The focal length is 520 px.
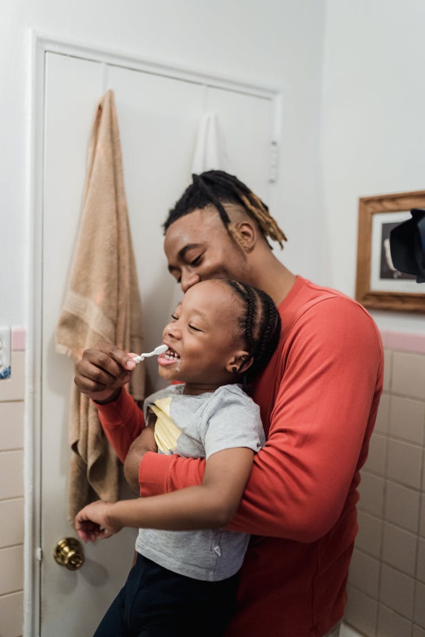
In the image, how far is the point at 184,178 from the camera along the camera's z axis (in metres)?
1.58

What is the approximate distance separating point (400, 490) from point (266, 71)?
54.0 inches

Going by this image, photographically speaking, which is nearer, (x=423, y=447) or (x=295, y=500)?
(x=295, y=500)

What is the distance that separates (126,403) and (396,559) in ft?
3.24

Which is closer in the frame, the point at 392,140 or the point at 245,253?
the point at 245,253

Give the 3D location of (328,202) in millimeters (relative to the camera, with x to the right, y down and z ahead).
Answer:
(398, -399, 1801)

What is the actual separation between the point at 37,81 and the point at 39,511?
1140 mm

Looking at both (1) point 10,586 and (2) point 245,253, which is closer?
(2) point 245,253

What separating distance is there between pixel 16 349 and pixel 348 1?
1496mm

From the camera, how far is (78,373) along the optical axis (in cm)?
108

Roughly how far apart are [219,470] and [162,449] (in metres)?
0.23

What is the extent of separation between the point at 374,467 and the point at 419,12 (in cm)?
134

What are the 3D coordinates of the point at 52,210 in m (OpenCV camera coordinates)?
(-0.43, -0.29, 1.40)

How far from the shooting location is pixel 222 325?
100cm

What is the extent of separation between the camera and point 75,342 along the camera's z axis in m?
1.37

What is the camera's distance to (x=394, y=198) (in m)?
1.54

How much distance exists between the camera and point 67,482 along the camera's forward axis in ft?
4.79

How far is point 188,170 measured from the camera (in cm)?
158

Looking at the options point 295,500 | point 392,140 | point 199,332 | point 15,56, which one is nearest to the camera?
point 295,500

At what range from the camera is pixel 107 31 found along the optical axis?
1424mm

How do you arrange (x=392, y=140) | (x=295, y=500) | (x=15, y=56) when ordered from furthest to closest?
(x=392, y=140), (x=15, y=56), (x=295, y=500)

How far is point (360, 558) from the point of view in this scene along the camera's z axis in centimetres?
168

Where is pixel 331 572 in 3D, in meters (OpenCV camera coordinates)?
(0.24, 0.52, 1.07)
